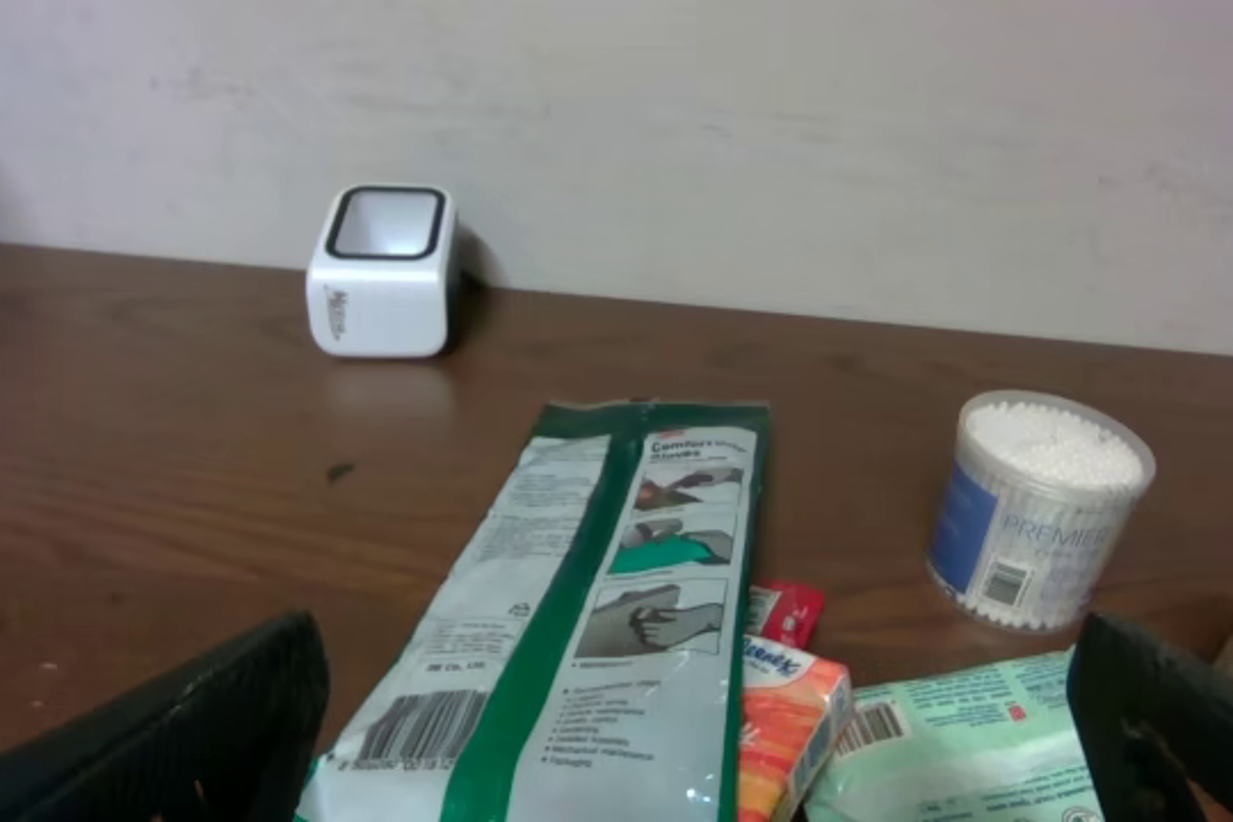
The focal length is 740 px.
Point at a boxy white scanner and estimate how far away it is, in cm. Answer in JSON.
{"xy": [384, 261], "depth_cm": 48.0}
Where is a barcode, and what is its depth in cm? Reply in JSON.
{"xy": [418, 731], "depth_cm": 22.6}
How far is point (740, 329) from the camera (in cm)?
58.5
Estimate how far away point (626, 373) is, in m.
0.513
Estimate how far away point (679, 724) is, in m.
0.220
